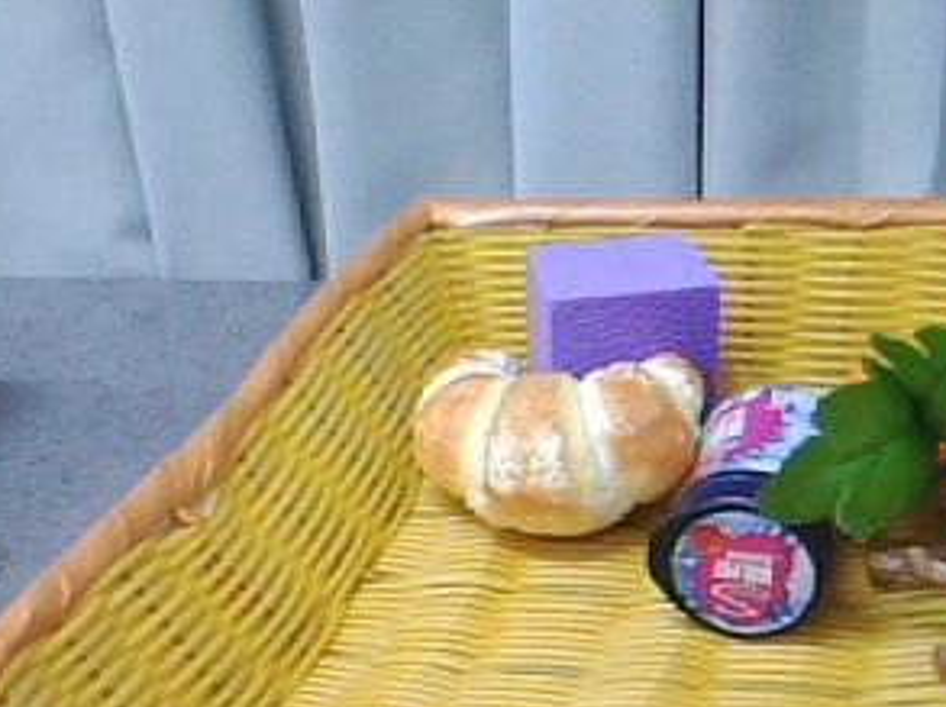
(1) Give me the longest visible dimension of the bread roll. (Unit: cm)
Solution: About 9 cm.
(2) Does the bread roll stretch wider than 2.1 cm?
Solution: Yep.
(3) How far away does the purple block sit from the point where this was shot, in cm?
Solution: About 53 cm.
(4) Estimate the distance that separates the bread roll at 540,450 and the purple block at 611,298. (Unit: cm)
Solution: About 7 cm.
